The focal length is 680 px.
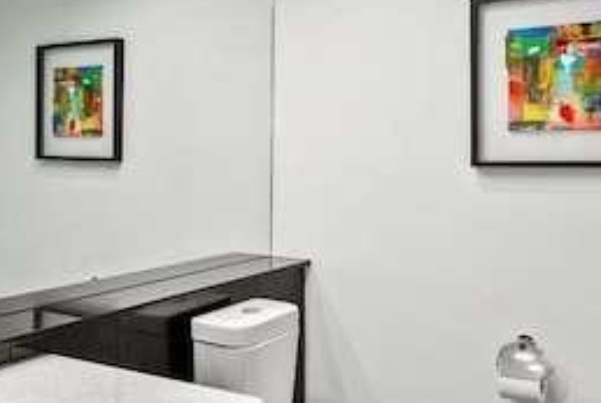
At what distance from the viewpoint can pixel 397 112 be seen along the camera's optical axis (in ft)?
7.84

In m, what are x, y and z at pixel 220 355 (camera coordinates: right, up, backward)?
(-0.23, -0.43, -1.99)

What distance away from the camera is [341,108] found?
250 centimetres

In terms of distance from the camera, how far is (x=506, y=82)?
7.16 feet

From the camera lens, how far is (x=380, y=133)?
7.97 ft

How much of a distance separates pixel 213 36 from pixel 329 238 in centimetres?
87

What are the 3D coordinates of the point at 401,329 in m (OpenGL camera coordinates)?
(0.35, -0.44, -2.44)

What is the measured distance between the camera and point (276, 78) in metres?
2.63

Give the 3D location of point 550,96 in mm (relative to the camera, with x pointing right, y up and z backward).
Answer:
(772, 329, -2112)

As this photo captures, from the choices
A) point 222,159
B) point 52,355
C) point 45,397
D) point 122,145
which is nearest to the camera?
point 45,397

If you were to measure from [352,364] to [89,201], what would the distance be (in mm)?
1135

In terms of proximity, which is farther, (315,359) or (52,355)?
(315,359)

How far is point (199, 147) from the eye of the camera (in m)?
2.48

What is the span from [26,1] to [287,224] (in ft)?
4.19

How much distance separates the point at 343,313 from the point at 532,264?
70cm

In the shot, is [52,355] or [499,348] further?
[499,348]

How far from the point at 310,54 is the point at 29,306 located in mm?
1351

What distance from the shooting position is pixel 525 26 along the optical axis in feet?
7.01

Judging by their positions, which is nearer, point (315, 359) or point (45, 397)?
point (45, 397)

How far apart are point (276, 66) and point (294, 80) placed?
10cm

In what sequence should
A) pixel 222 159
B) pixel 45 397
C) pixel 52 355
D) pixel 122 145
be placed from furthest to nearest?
pixel 222 159 > pixel 122 145 > pixel 52 355 > pixel 45 397

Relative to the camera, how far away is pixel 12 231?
174 centimetres

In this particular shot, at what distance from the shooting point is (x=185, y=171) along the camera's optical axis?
2.44 metres
